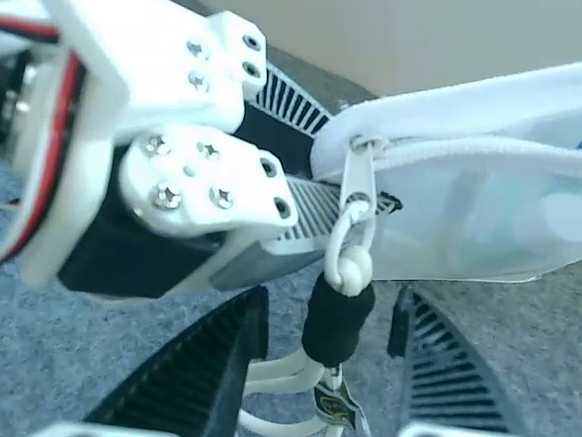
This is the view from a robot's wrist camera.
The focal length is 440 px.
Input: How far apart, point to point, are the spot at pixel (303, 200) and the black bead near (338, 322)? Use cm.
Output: 4.0 cm
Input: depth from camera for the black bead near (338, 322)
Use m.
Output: 0.141 m
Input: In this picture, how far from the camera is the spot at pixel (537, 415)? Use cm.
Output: 25.1 cm
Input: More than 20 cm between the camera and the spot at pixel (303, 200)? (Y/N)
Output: N
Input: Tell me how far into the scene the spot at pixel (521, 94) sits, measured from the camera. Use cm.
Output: 15.2 cm
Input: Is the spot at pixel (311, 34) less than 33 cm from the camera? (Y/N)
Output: N
